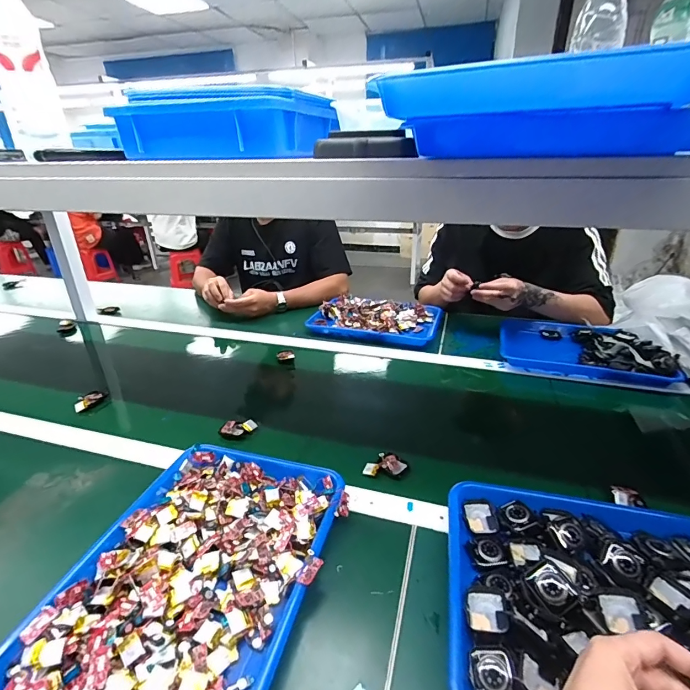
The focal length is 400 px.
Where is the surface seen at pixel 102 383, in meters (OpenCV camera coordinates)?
(-0.721, 0.114, 1.190)

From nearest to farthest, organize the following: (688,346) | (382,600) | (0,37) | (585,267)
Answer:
(382,600)
(0,37)
(688,346)
(585,267)

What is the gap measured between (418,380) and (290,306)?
41.2 centimetres

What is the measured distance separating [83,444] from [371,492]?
18.22 inches

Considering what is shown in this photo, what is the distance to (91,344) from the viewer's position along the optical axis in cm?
115.7

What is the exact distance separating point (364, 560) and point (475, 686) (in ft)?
0.515

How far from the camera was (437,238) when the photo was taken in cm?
109.4

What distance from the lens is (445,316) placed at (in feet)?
3.397

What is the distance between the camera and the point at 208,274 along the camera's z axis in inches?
50.06

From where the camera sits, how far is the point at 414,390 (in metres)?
1.132

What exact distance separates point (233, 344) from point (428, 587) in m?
0.834

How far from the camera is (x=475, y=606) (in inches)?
14.69

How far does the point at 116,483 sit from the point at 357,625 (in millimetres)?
388

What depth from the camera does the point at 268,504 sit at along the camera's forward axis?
48.9 cm

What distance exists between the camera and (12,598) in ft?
1.423

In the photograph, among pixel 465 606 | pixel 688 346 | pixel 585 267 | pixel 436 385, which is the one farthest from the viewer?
pixel 436 385

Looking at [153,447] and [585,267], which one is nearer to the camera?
[153,447]

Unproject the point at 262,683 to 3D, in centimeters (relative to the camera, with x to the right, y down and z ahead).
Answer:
(-7.0, 28.5, 33.7)

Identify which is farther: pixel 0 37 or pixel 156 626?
pixel 0 37

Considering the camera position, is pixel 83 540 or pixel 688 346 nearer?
pixel 83 540

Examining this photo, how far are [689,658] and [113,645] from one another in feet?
1.481

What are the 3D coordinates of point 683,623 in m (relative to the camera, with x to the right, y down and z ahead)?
(0.293, 0.242, 0.347)

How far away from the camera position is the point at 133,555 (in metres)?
0.437
